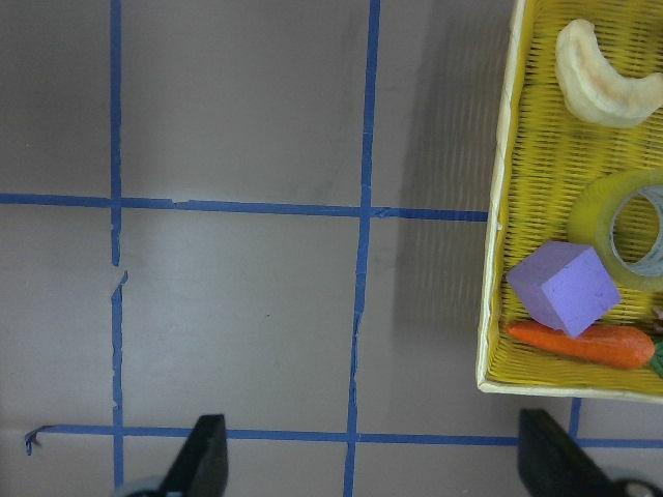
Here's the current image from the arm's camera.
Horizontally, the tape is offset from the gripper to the right.
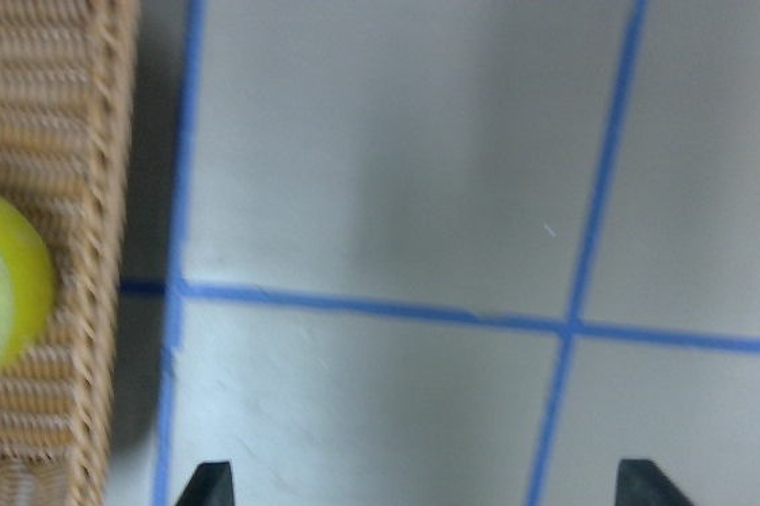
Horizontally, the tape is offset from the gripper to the left.
